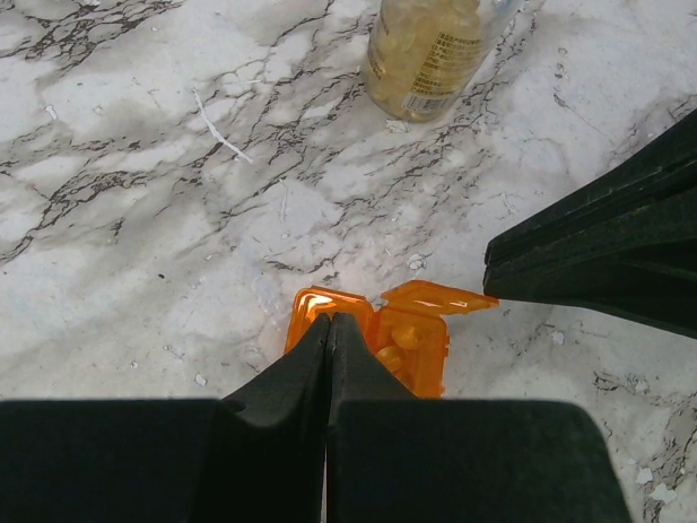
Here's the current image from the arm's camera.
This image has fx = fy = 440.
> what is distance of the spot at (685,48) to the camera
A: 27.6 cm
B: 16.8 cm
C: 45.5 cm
A
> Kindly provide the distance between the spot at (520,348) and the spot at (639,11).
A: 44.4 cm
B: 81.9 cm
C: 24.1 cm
C
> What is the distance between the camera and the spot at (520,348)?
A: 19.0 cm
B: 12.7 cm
A
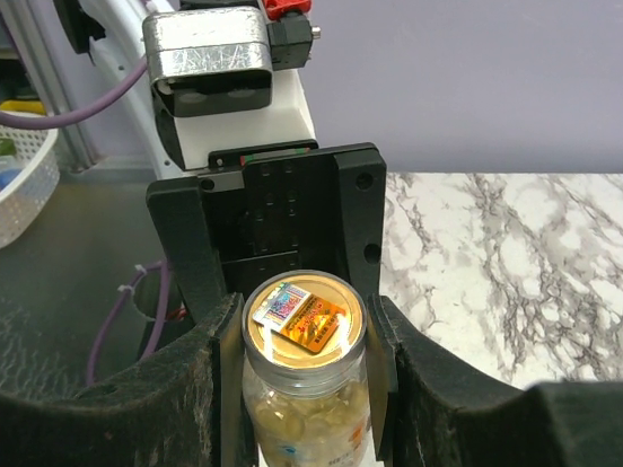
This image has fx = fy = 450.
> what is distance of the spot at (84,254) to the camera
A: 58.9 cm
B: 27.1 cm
A
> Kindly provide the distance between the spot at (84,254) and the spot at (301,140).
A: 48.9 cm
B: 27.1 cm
A
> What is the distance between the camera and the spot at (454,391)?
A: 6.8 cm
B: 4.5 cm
A
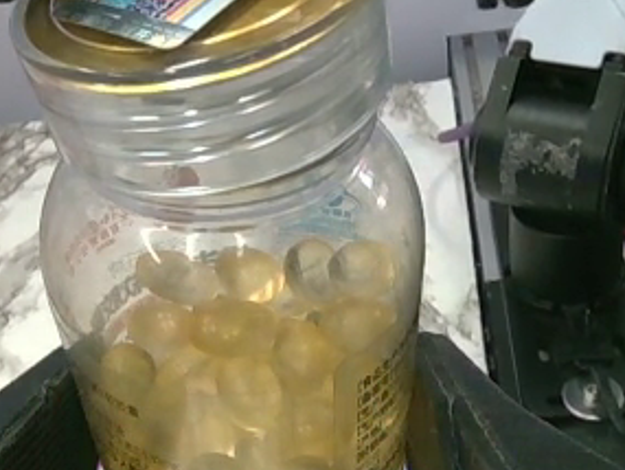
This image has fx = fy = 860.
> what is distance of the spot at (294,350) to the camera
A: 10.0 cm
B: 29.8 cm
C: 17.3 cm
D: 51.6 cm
A
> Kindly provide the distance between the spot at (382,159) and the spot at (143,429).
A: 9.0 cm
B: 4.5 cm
B
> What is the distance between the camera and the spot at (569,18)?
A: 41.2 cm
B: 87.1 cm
A
